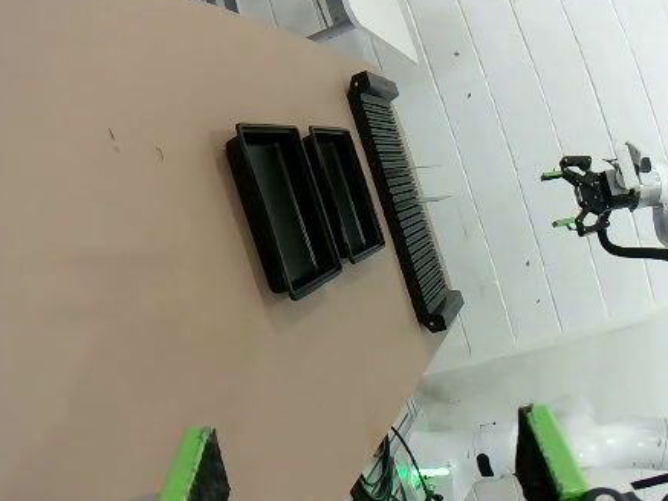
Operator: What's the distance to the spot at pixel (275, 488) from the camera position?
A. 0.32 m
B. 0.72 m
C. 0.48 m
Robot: C
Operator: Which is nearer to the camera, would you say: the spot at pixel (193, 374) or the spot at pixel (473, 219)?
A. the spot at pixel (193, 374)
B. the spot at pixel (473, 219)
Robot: A
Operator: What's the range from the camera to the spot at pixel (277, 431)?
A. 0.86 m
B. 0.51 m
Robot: B
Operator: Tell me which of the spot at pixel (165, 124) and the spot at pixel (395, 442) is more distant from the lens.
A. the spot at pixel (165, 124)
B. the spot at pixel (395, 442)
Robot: B
